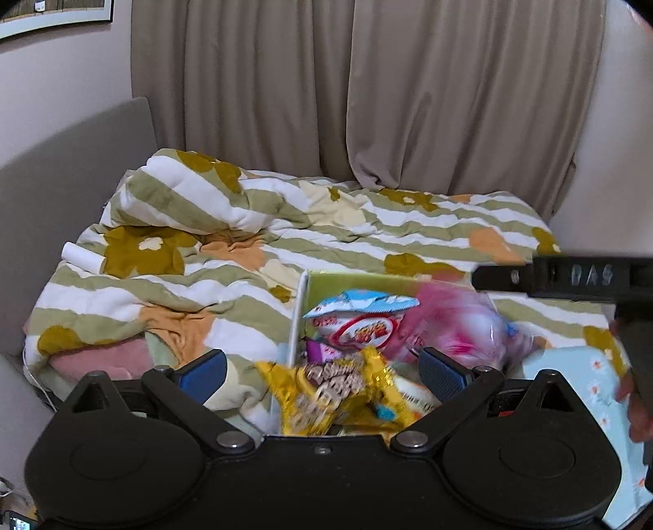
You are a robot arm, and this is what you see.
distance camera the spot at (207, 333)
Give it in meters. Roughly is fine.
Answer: 0.62 meters
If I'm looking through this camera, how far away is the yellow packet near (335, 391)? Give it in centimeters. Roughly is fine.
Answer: 20 centimeters
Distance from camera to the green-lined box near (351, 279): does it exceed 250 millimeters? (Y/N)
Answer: Y
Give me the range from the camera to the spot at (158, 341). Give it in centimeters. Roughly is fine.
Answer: 57 centimeters
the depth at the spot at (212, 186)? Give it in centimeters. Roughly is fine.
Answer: 76 centimeters
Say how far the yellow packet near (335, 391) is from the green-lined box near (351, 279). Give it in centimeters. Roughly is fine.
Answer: 19 centimeters
